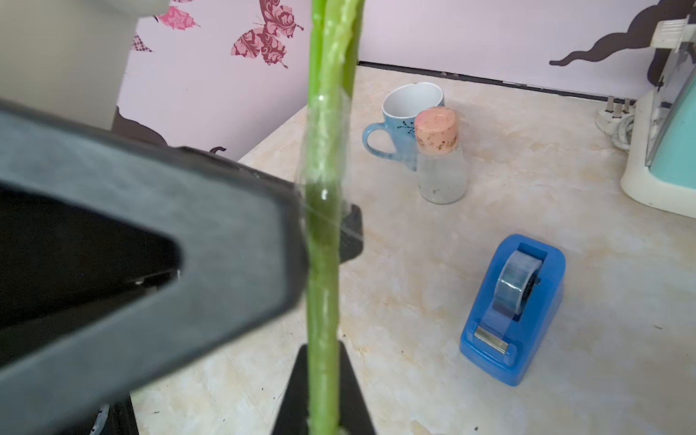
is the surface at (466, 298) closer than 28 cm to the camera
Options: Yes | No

No

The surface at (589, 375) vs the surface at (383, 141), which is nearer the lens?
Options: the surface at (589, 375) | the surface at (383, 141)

the surface at (589, 375)

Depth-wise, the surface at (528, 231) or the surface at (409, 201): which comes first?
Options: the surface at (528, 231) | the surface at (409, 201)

the surface at (528, 231)

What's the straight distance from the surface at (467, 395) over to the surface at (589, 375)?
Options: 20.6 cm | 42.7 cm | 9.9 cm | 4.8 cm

9.9 cm

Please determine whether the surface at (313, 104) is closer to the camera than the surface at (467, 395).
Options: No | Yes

Yes

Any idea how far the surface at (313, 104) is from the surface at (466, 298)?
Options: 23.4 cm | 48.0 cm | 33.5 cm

33.5 cm

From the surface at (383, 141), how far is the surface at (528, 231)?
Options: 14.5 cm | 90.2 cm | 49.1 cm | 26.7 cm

26.7 cm

